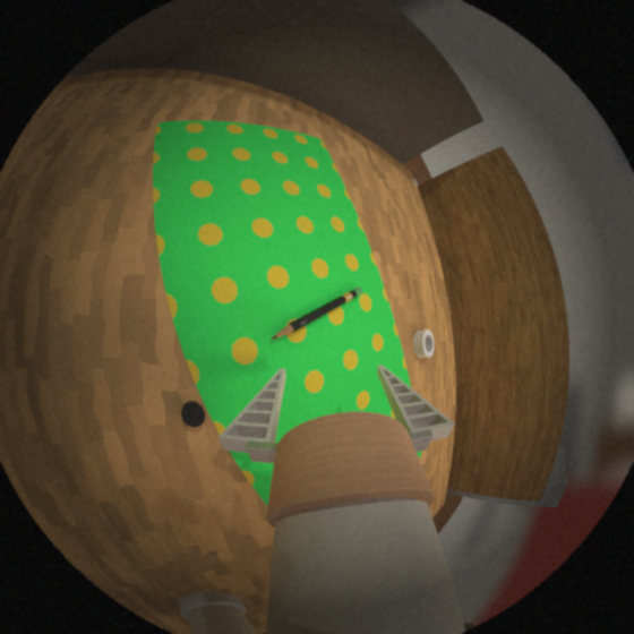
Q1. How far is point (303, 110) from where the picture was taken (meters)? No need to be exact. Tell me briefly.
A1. Point (303, 110) is at a depth of 0.29 m.

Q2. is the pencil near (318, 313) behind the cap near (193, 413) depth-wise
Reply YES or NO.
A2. YES

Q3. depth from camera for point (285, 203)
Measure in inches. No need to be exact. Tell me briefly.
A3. From where the picture was taken, point (285, 203) is about 9 in away.

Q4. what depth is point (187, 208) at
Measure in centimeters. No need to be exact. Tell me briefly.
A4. Point (187, 208) is at a depth of 16 cm.

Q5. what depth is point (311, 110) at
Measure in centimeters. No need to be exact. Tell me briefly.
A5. Point (311, 110) sits 31 cm from the camera.

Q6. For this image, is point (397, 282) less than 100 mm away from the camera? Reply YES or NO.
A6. NO

